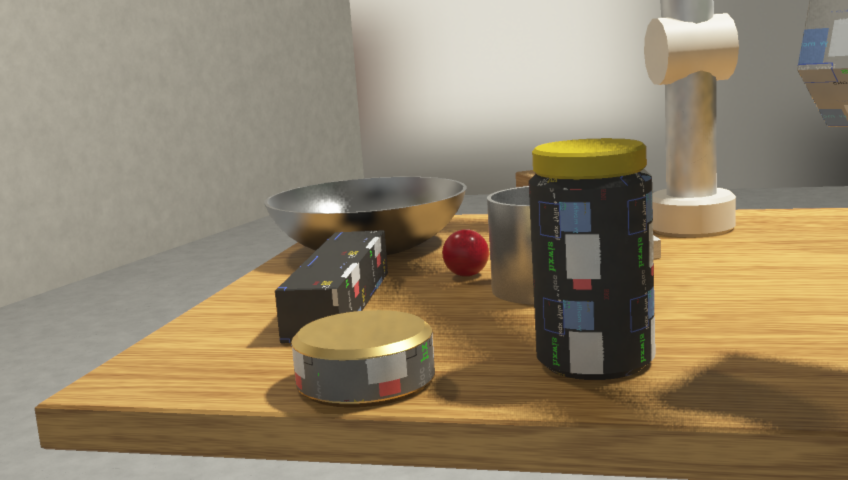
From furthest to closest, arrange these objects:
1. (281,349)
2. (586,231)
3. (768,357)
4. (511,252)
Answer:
(511,252), (281,349), (768,357), (586,231)

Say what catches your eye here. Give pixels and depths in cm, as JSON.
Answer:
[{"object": "box", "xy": [332, 281], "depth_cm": 70.4}, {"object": "bowl", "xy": [368, 197], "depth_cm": 106.1}]

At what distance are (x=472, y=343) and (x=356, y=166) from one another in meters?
5.432

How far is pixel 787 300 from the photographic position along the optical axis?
72.0 cm

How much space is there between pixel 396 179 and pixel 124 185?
11.527 ft

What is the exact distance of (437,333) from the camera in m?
0.699

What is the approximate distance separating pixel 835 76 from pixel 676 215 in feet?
1.308

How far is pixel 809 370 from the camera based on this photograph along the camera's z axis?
0.583m

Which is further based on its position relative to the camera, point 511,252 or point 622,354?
point 511,252

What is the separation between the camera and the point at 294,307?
2.274 ft

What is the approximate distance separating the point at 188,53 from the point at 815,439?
447.1cm

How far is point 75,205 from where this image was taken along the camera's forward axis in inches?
160.99

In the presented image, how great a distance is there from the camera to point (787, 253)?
85.1 cm

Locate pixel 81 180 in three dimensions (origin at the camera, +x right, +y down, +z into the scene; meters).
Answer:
(-1.409, -0.245, 4.113)

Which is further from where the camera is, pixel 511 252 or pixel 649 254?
pixel 511 252

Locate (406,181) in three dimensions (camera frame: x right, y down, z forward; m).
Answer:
(-0.018, -0.062, 1.056)

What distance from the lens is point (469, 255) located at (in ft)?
2.709

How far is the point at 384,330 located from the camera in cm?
59.7
